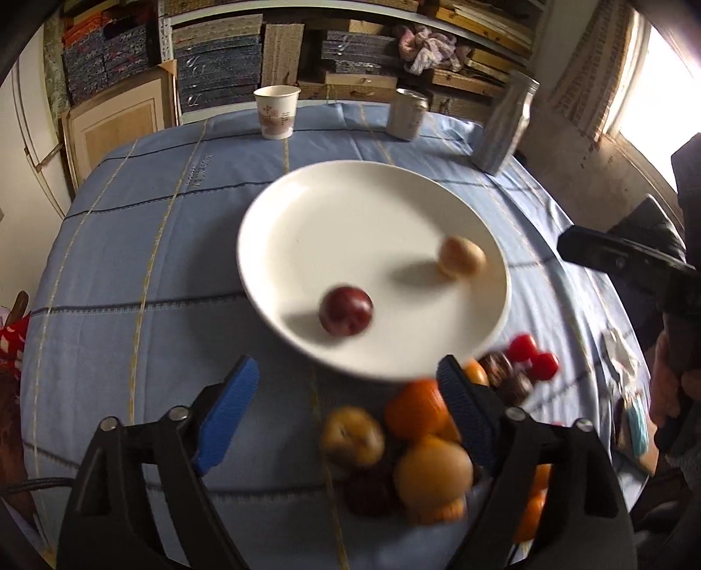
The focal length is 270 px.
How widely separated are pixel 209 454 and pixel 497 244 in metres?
0.294

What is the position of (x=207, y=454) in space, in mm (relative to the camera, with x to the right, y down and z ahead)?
(-41, 48, 60)

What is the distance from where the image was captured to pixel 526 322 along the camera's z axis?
0.816ft

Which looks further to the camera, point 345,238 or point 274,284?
point 345,238

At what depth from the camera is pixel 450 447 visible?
127 millimetres

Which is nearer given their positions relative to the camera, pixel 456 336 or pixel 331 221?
pixel 456 336

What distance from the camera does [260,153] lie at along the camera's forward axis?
1.168ft

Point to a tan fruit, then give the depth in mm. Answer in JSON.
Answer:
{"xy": [460, 257], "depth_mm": 229}

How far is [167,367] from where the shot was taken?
0.179 m

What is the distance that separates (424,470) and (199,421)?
11.6 centimetres

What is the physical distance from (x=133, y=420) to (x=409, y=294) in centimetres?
26.8

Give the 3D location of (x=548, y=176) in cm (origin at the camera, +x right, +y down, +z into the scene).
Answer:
(120.8, -67.9, 116.9)

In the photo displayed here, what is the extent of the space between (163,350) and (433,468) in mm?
218

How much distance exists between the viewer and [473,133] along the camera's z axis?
0.506 m

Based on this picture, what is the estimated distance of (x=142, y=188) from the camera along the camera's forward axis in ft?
0.957

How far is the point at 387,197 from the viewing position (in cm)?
30.8

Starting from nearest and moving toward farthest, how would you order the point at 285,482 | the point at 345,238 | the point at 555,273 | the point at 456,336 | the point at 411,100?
1. the point at 285,482
2. the point at 456,336
3. the point at 345,238
4. the point at 555,273
5. the point at 411,100

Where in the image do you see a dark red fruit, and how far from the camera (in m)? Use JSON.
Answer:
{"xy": [346, 311], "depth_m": 0.181}

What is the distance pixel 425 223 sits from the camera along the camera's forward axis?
297mm
